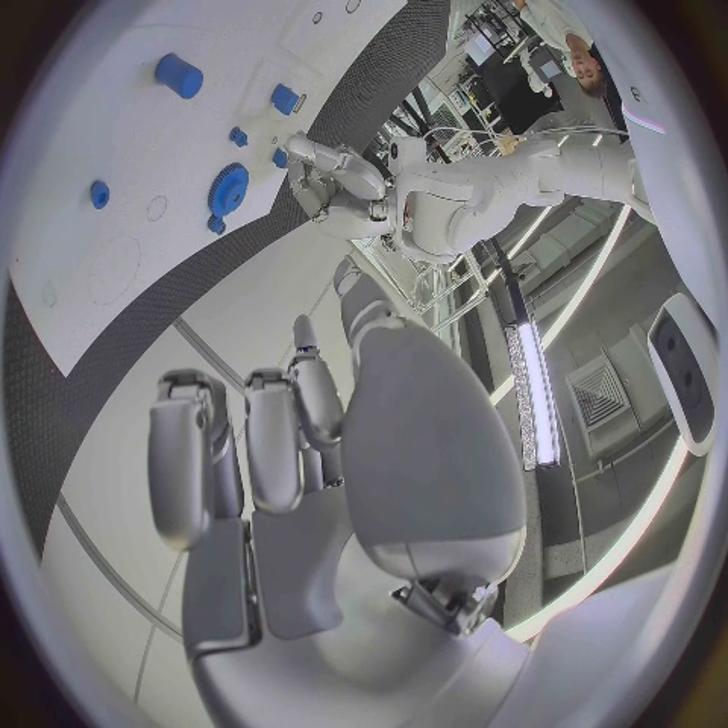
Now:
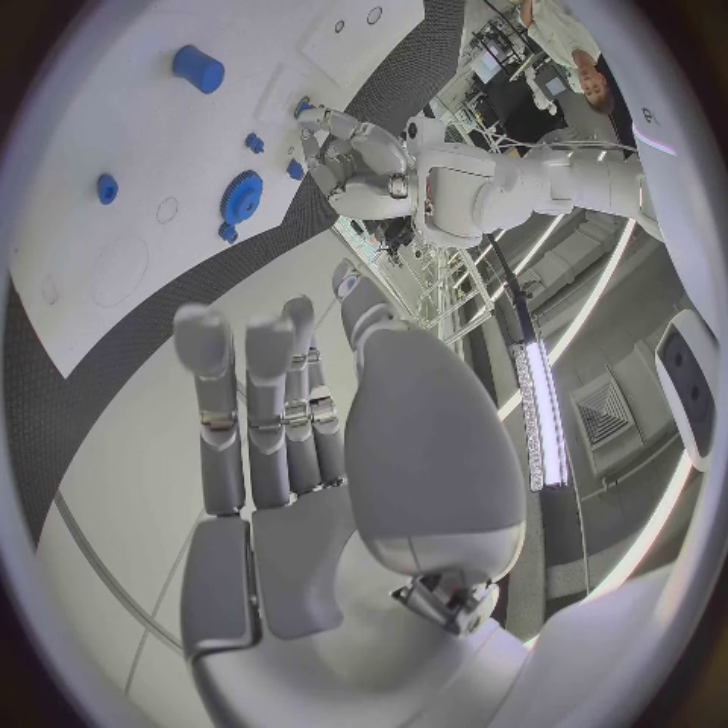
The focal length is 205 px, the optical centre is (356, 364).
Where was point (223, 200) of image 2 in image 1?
[210, 194]
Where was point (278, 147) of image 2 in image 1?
[262, 139]
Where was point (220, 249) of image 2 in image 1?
[209, 241]
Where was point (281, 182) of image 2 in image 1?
[267, 172]
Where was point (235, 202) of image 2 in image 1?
[222, 194]
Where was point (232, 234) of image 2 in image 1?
[221, 225]
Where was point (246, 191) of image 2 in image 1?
[232, 183]
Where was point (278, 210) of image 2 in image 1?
[265, 199]
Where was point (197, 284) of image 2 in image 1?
[189, 276]
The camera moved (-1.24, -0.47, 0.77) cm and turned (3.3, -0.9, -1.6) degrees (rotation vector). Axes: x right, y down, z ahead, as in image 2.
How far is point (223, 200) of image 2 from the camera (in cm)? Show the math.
Same point in image 1: (210, 194)
Lens distortion: too large to triangulate
Depth ≈ 18.1 cm
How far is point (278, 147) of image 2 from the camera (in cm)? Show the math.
Same point in image 1: (262, 139)
Lens distortion: too large to triangulate
Depth ≈ 19.4 cm
